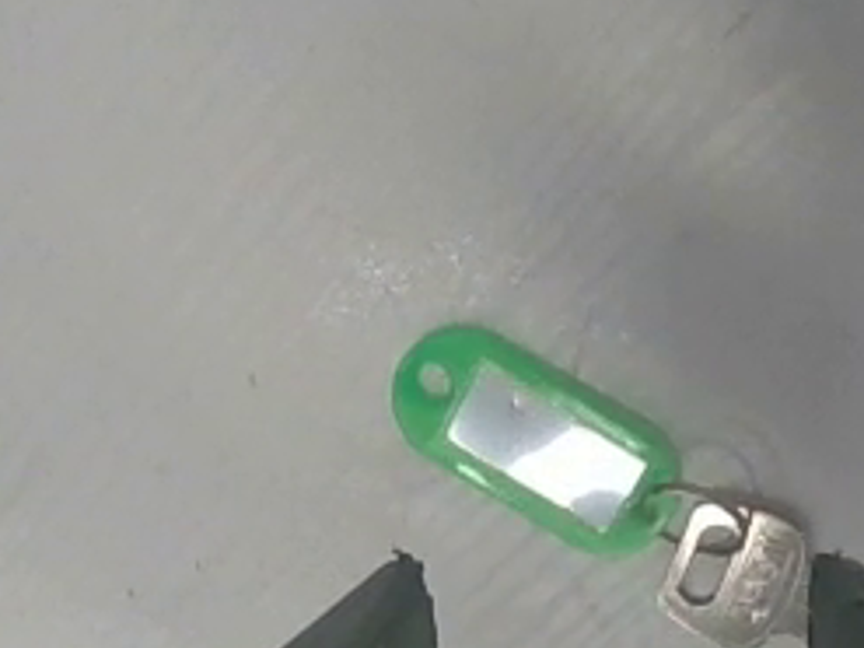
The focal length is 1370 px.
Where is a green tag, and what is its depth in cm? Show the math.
Location: (498, 415)
Edge pixels: (402, 359), (666, 517)
Span in pixels = √((666 − 402)² + (517 − 359)²) = 308 px
Actual span ≈ 4.9 cm
Distance = focal length × actual span ÷ span in pixels = 1370 × 4.9 ÷ 308 = 21.8 cm
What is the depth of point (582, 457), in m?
0.216
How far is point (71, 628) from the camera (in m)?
0.240
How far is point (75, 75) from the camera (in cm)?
21.2
